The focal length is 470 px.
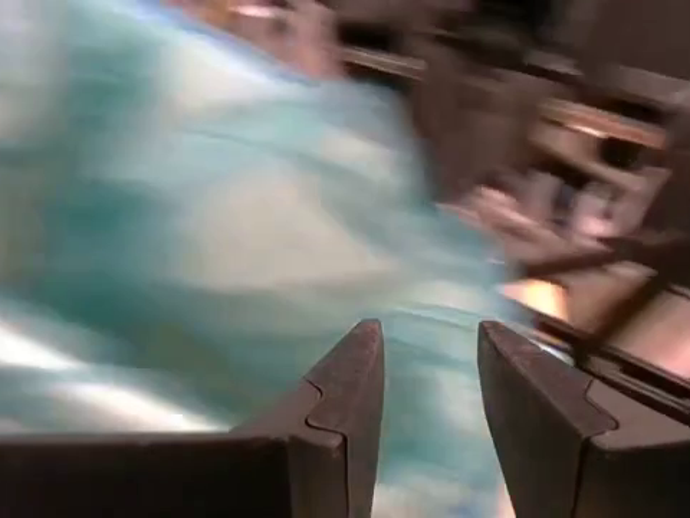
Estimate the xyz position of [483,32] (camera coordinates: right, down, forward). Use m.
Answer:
(0.064, -0.105, 0.211)

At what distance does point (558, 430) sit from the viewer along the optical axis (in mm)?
63

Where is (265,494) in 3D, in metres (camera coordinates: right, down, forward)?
(-0.006, 0.018, 0.036)

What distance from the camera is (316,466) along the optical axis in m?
0.05

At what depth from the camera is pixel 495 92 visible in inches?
8.32

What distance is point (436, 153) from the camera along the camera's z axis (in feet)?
0.70

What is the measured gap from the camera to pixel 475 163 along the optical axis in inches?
8.42

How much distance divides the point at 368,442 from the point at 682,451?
0.05 metres

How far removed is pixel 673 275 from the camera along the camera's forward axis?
476 mm

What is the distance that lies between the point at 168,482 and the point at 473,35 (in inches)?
8.93

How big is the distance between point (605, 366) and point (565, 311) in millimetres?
107

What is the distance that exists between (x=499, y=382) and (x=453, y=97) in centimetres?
16.4

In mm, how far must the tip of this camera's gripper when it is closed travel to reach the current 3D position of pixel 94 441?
81

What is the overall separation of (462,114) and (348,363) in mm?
167

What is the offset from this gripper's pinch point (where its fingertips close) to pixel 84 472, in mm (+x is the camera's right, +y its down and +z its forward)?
(-41, -4, -71)

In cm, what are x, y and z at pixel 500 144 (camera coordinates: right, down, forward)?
(7.3, -5.4, 21.3)

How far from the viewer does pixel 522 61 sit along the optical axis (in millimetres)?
208

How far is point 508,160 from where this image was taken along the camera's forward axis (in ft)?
0.70

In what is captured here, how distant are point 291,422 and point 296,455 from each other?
2.3cm

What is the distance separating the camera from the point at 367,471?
3.15 inches
